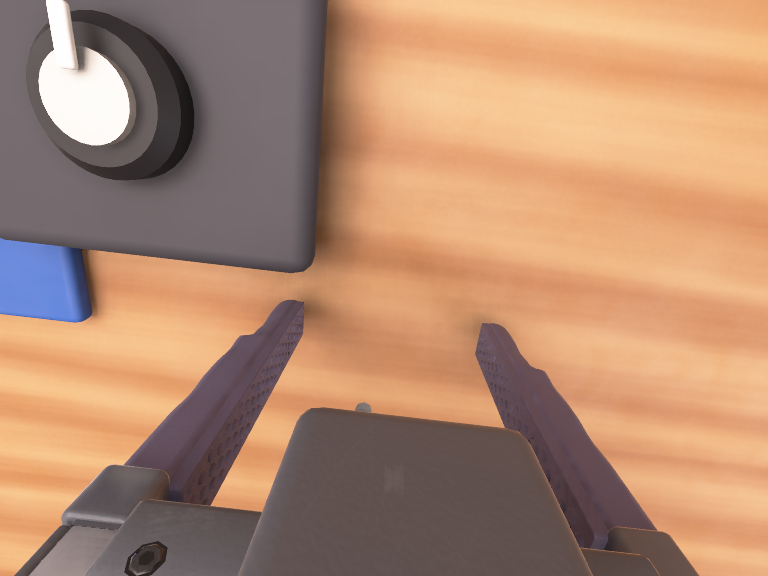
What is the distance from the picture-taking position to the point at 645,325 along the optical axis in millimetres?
177

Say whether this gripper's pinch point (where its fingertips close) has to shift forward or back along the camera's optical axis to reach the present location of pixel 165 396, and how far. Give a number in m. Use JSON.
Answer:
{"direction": "forward", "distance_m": 0.033}

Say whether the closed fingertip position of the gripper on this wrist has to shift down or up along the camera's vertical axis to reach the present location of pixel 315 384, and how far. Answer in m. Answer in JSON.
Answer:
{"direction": "down", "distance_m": 0.034}

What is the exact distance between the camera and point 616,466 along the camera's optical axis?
207 millimetres

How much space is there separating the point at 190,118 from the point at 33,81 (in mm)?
43

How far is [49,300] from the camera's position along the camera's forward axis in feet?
0.56

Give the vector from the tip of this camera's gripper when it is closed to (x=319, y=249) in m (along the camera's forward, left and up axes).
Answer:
(0.002, 0.034, 0.037)

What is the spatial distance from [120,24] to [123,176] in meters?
0.04

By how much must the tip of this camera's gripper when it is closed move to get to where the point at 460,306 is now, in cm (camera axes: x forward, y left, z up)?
(1.0, -3.4, 1.0)

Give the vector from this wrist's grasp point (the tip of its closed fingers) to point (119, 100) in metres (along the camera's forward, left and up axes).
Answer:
(-0.062, 0.081, 0.074)

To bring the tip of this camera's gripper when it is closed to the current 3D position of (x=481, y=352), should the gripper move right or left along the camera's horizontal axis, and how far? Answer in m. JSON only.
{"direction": "right", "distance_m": 0.040}

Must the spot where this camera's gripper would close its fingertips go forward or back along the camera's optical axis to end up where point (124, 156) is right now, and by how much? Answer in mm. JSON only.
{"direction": "back", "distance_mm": 53}

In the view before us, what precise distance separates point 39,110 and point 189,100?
0.04 metres

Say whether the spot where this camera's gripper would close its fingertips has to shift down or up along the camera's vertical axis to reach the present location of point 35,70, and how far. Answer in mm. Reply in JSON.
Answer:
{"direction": "up", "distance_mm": 83}

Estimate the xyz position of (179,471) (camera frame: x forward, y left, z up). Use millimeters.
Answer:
(74, 42, -38)

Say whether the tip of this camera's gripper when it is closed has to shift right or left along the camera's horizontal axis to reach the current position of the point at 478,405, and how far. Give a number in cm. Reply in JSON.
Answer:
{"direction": "right", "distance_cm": 4.8}

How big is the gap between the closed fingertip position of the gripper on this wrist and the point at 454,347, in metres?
0.04

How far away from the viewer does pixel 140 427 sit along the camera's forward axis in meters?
0.21

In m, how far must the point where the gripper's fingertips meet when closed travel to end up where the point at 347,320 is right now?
0.03

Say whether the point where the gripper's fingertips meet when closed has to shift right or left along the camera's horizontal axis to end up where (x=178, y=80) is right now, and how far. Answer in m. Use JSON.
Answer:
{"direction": "left", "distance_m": 0.068}
